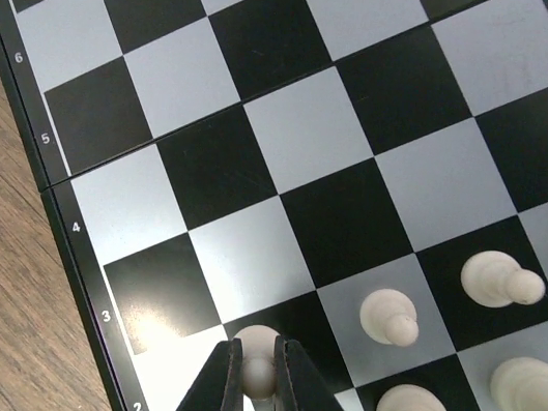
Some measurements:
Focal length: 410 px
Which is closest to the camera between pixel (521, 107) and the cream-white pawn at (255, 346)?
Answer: The cream-white pawn at (255, 346).
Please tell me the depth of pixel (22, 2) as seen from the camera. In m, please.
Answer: 0.141 m.
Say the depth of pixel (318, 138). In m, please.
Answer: 0.128 m.
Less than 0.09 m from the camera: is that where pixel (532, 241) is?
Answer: Nope.
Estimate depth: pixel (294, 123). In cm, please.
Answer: 12.9 cm.
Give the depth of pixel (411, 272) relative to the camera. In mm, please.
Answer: 123 mm.
